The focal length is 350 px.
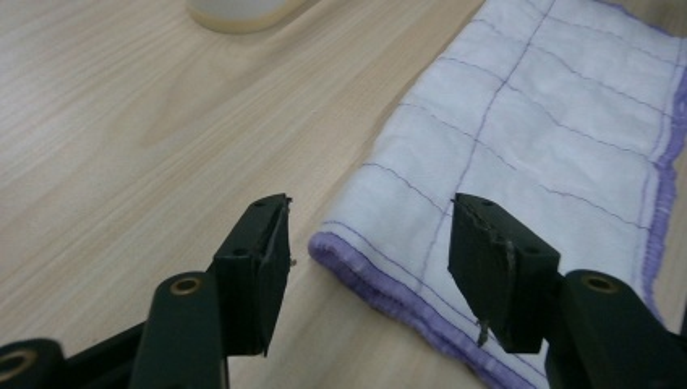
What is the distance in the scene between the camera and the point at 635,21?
0.235 m

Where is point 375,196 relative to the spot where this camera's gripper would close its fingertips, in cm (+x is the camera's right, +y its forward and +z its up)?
(0.4, 4.2, 0.7)

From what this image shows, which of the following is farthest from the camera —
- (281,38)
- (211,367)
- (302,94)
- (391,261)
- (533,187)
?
(281,38)

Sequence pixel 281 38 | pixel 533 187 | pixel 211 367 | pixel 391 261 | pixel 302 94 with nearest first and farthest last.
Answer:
pixel 211 367
pixel 391 261
pixel 533 187
pixel 302 94
pixel 281 38

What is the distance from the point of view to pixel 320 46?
21.6 centimetres

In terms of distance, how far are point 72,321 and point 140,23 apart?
0.177m

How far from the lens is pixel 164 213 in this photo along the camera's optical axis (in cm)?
15.5

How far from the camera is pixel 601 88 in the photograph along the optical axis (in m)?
0.205

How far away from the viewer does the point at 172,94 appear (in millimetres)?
189

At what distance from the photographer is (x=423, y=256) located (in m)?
0.151

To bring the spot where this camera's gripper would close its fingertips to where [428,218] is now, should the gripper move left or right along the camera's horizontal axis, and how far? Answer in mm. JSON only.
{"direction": "right", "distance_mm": 28}

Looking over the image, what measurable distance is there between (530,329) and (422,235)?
8.3cm

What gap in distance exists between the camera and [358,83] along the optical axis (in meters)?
0.203

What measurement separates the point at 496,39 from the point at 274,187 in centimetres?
16.1

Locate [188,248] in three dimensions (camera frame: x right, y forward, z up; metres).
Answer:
(-0.065, 0.148, -0.023)

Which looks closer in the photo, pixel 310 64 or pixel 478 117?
pixel 478 117

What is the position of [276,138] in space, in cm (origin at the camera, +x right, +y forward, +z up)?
(-3.4, 17.9, 2.9)

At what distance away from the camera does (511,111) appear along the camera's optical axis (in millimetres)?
189

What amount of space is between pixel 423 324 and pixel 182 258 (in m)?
0.102

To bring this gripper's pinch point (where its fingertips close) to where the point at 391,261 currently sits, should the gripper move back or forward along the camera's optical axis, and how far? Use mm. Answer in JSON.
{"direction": "forward", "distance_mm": 32}

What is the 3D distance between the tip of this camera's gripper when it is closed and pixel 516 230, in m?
0.046

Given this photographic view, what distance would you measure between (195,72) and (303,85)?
0.203 feet

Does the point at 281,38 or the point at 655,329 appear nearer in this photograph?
the point at 655,329

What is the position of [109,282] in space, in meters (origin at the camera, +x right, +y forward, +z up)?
(-0.093, 0.139, -0.035)

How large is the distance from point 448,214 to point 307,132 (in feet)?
0.268

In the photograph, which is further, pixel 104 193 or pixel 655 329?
pixel 104 193

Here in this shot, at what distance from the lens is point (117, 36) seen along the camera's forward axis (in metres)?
0.209
